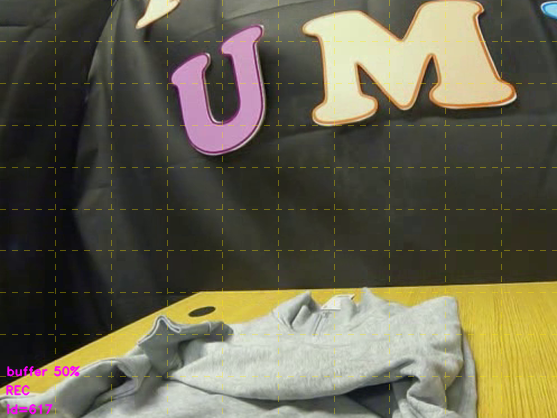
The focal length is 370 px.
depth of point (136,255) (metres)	0.980
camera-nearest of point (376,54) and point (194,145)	point (376,54)
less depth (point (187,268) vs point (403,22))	point (403,22)
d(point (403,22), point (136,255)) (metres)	0.931
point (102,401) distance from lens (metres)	0.322
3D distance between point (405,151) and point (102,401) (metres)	0.653
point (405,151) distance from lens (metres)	0.644
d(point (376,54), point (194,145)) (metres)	0.468
